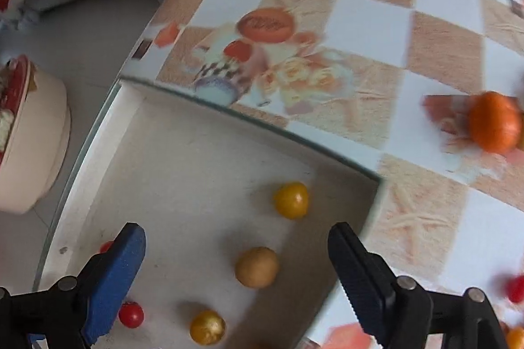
- The small red tomato at pixel <131, 312> — depth? Answer in a sentence.
- The depth of the small red tomato at pixel <131, 312> is 16 cm.
- How wide should I open the fingers to get around the yellow cherry tomato at pixel <293, 197>? Answer in a sentence.
- For the yellow cherry tomato at pixel <293, 197>, the width is 2 cm.
- The yellow cherry tomato at pixel <293, 197> is how far from the camera? Answer in a sentence.
- From the viewpoint of this photo, the yellow cherry tomato at pixel <293, 197> is 15 cm away.
- Length of the straight line joining the small red tomato at pixel <131, 312> and the yellow cherry tomato at pixel <293, 197>? Answer in a sentence.
- In the real scene, the small red tomato at pixel <131, 312> and the yellow cherry tomato at pixel <293, 197> are separated by 14 cm, point to point.
